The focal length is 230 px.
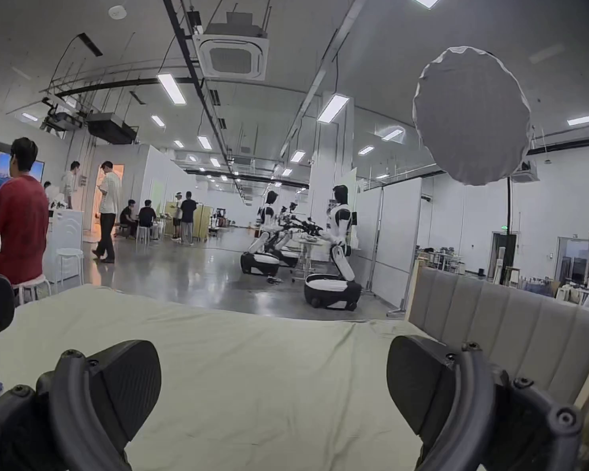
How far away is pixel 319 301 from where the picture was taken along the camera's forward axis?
2738 mm

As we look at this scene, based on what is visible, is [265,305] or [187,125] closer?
[265,305]

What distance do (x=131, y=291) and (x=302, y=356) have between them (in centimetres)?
240.4

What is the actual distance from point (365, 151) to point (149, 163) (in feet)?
25.897

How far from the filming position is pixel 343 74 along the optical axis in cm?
508.6

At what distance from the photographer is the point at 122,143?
5.633 metres

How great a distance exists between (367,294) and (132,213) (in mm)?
6762

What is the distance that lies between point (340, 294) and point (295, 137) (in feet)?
21.665

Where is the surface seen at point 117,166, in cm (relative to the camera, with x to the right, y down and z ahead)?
(-574.3, -233.5, 567.3)

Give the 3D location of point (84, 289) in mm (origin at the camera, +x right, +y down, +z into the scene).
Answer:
(-1138, 300, 847)

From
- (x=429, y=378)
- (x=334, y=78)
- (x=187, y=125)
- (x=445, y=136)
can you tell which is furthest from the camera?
(x=187, y=125)

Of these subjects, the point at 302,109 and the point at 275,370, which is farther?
the point at 302,109

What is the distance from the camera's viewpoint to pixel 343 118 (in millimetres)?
6446

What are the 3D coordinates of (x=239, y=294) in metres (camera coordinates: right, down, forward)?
(-0.723, 0.790, 2.867)

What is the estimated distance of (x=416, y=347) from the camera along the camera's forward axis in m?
0.083

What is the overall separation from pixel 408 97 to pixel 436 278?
6.672m

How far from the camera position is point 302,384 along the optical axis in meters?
0.605

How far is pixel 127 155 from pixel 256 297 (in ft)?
21.994

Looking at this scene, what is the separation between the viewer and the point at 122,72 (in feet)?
13.292

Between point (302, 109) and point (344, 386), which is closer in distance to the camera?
point (344, 386)

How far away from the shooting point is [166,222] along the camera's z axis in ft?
22.783

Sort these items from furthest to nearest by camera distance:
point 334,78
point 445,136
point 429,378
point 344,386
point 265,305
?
point 334,78
point 265,305
point 445,136
point 344,386
point 429,378

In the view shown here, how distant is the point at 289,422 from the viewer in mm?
430
